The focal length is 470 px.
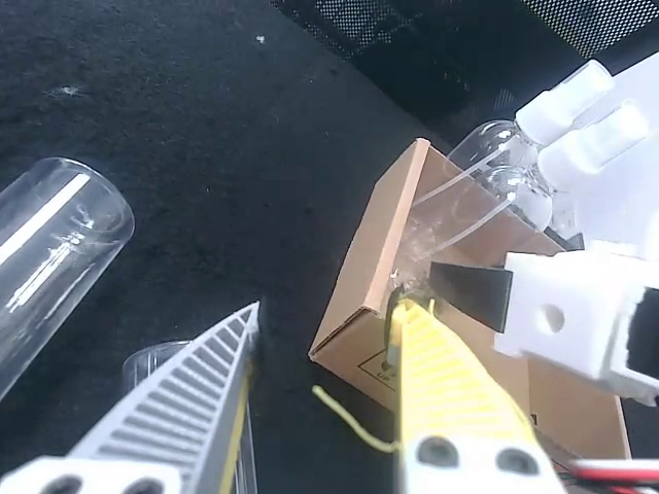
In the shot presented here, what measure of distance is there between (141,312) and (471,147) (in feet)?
0.603

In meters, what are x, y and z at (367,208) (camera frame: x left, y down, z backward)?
(-0.030, -0.020, -0.287)

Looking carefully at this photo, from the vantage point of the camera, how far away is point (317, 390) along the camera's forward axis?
20.1cm

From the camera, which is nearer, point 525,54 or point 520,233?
point 520,233

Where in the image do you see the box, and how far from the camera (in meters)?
[365,277], 0.197 meters

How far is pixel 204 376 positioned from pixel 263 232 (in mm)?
144

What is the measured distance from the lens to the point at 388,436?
0.686 feet

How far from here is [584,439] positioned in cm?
23.8

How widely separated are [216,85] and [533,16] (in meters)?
0.334

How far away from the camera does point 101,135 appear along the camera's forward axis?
0.219 metres

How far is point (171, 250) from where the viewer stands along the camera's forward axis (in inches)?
8.04

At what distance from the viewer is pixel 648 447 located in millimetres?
305

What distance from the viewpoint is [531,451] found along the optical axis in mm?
76

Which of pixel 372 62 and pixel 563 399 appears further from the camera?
pixel 372 62

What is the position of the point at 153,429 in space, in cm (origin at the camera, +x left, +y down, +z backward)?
(2.9, 3.3, -8.2)

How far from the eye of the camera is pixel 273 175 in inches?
10.38

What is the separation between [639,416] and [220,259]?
0.306m

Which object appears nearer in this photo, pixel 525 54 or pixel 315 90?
pixel 315 90
